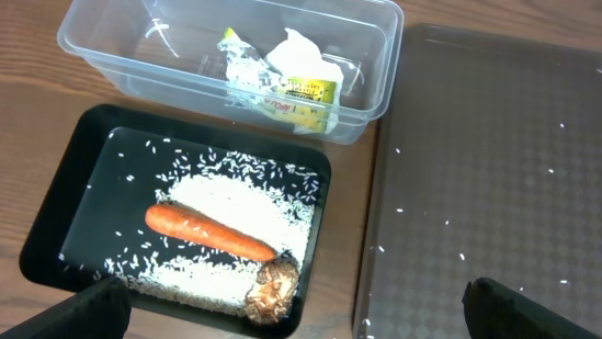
1. The spot at [447, 335] — depth?
Looks like 34.9 cm.
2. depth of the spot at [305, 100]
Estimated at 31.9 cm.
3. please estimate depth for the spot at [308, 37]
Approximately 41.7 cm.
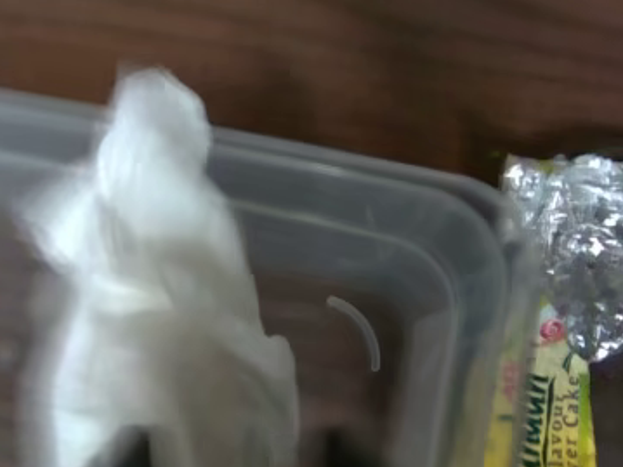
4. The spot at [426, 259] — depth?
Looks like 14.4 cm.
5. depth of the spot at [259, 247]
Estimated at 19.0 cm.
6. please estimate depth for the spot at [360, 219]
Approximately 14.3 cm.
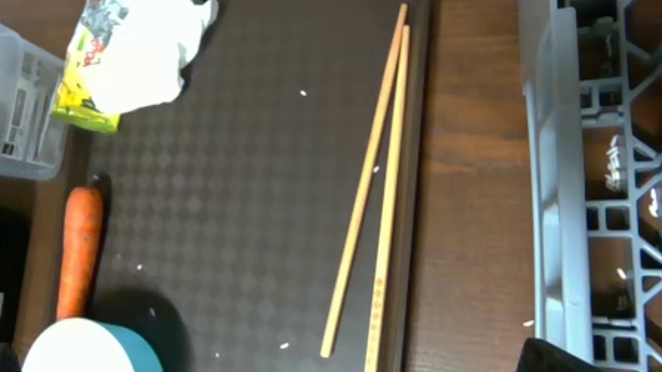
7. The spot at [65, 3] — depth?
Looks like 45.3 cm.
8. depth of the spot at [243, 39]
Estimated at 37.6 cm.
9. please estimate depth for the spot at [359, 78]
Approximately 34.0 cm.
